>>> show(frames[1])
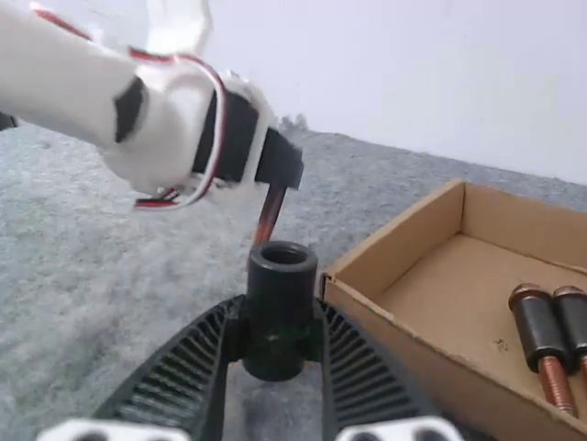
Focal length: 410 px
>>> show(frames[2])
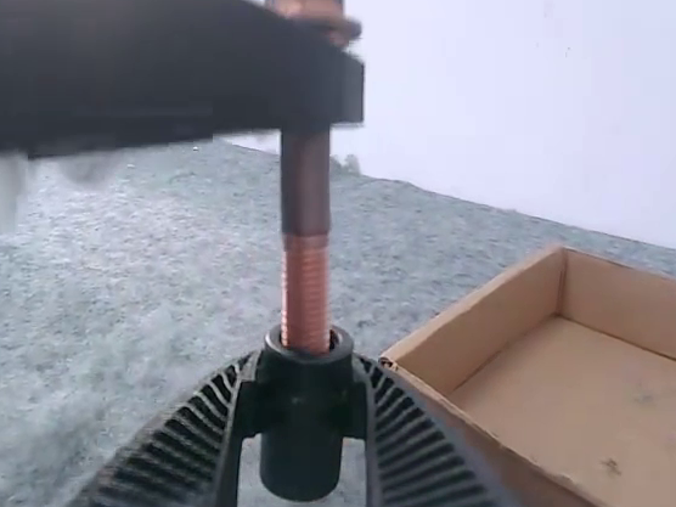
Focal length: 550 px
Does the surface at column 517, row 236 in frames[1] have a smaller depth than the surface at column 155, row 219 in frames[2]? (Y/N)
Y
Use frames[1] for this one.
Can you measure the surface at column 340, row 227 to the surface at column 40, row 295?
Around 0.196 m
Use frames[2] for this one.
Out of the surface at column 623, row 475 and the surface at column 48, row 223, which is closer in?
The surface at column 623, row 475
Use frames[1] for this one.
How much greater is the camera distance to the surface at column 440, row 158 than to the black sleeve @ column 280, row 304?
Around 0.316 m
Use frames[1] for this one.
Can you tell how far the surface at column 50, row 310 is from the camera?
Around 0.229 m
